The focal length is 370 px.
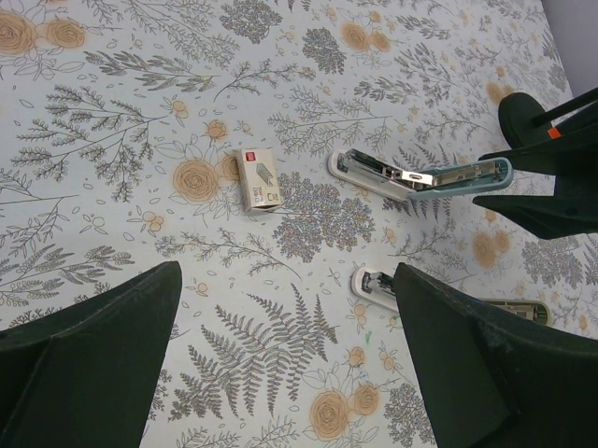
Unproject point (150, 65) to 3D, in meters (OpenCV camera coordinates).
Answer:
(-0.127, -0.145, 0.327)

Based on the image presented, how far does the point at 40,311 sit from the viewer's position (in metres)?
0.249

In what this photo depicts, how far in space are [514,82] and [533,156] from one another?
0.351 meters

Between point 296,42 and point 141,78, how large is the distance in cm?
18.1

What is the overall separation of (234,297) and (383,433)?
7.60 inches

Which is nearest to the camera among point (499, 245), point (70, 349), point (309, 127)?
point (70, 349)

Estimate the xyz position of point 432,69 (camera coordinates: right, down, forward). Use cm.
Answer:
(19.6, -22.0, 50.7)

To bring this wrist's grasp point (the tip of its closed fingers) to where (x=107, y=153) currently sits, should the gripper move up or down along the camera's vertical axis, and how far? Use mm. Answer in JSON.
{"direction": "up", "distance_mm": 77}

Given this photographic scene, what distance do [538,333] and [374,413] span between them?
306 mm

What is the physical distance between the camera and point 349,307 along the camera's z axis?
0.358m

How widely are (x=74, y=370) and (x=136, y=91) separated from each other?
0.295 meters

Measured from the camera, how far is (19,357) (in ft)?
0.199

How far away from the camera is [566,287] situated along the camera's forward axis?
0.526m

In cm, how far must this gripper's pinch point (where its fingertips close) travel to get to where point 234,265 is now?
17.5

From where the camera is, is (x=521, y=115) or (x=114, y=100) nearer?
(x=114, y=100)

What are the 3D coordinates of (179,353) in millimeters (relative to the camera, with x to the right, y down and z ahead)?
(-86, 97, 281)

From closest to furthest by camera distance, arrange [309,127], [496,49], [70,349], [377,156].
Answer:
[70,349], [309,127], [377,156], [496,49]

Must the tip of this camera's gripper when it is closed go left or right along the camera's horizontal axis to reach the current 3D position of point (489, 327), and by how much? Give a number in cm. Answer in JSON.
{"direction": "right", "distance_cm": 4.6}

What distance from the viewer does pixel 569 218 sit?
319 mm

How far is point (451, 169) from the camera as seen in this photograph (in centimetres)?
37.0

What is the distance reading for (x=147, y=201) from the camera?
29.8 cm

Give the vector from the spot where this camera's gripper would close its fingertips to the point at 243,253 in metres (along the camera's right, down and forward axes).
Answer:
(-0.041, 0.005, 0.174)

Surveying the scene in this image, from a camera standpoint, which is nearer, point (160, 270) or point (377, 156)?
point (160, 270)

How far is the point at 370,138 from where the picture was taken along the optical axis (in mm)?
424

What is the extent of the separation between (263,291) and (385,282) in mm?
117

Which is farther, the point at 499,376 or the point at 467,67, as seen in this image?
the point at 467,67

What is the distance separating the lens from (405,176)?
384mm
